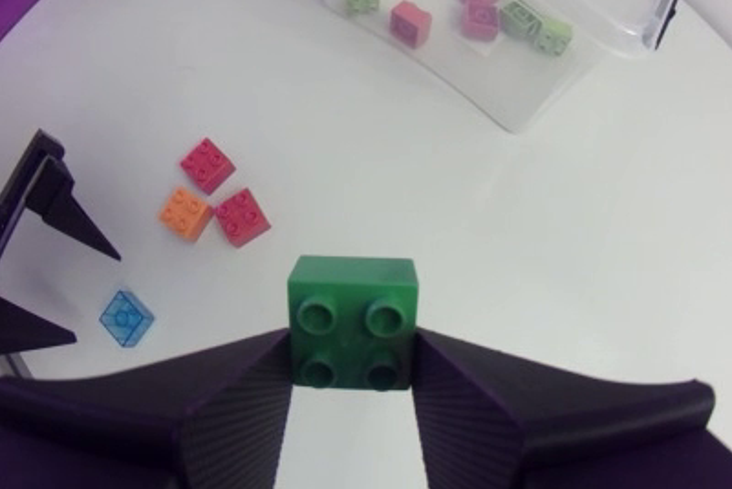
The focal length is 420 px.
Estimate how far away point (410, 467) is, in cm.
26.9
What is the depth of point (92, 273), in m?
0.306
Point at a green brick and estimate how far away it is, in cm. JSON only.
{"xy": [354, 317], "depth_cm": 9.4}
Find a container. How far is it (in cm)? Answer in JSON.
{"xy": [663, 2], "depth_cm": 18.3}
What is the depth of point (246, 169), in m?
0.327
